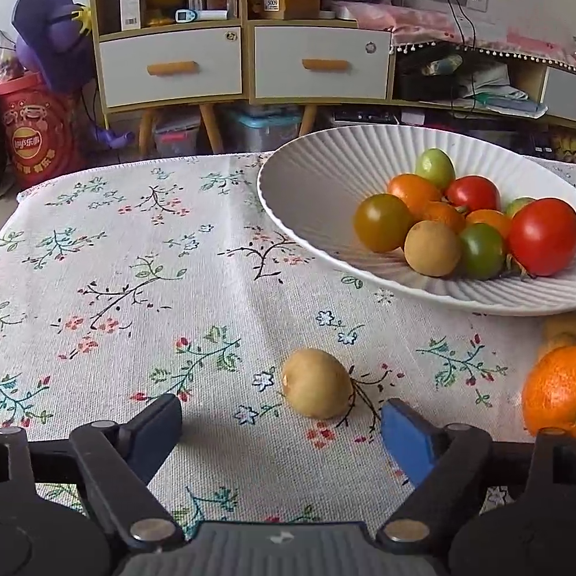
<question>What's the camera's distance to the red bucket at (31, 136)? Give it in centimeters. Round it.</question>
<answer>100</answer>
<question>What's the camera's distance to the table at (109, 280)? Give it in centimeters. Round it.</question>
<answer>22</answer>
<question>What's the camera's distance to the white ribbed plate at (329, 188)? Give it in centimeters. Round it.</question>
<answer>25</answer>
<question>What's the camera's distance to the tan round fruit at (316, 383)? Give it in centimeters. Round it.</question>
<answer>15</answer>
